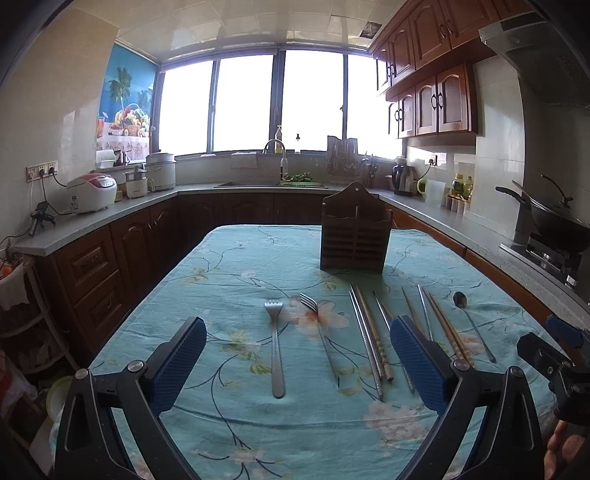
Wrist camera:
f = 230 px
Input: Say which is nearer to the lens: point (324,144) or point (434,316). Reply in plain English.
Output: Point (434,316), I think.
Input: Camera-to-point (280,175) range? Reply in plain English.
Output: 190.8 centimetres.
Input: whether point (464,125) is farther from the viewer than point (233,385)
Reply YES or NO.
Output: YES.
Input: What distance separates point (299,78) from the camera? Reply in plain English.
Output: About 174.6 centimetres.
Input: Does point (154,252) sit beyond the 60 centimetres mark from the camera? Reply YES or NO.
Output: YES.
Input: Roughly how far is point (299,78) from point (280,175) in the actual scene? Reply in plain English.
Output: It's about 97.6 centimetres.
